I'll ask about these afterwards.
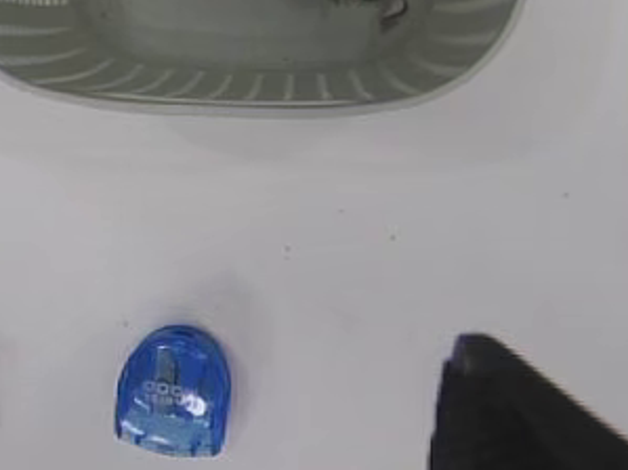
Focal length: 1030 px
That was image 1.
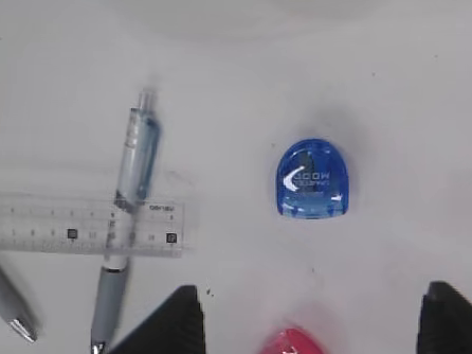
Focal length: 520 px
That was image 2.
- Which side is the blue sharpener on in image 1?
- Left
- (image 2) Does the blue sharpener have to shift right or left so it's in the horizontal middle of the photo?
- Left
